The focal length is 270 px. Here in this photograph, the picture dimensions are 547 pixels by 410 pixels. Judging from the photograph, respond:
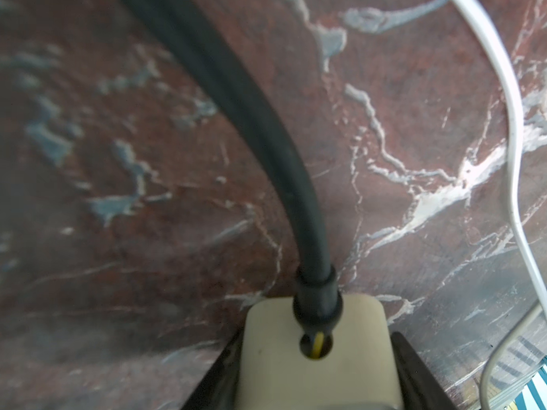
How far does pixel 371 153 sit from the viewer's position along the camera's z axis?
75 millimetres

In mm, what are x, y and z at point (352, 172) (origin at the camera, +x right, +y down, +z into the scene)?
(24, -9, 77)

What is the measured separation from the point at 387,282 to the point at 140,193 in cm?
10.1

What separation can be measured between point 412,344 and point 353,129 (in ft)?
0.518

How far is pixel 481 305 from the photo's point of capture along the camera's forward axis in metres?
0.176

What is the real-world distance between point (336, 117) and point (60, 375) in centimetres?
9.6

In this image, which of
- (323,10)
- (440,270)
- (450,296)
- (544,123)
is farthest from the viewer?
(450,296)

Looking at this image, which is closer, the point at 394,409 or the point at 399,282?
the point at 394,409

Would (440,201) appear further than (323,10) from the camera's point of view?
Yes

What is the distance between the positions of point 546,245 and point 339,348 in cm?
20.0

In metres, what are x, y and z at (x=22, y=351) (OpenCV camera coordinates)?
(-0.057, 0.032, 0.075)

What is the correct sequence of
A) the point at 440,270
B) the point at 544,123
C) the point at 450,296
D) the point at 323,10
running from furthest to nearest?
the point at 450,296 > the point at 440,270 > the point at 544,123 > the point at 323,10

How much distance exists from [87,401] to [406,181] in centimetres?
11.6

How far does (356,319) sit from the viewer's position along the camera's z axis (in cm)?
8.1

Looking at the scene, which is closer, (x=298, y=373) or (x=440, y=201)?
(x=298, y=373)

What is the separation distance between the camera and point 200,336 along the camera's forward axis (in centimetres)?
9.3

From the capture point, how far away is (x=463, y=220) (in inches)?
4.36

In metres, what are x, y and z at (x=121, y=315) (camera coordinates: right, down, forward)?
(-0.038, 0.026, 0.078)

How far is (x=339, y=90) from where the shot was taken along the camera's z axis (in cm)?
6.2

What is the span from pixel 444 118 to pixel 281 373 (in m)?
0.086

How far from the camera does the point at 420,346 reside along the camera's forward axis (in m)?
0.172

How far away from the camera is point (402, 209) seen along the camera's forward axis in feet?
0.305

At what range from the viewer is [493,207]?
0.375ft
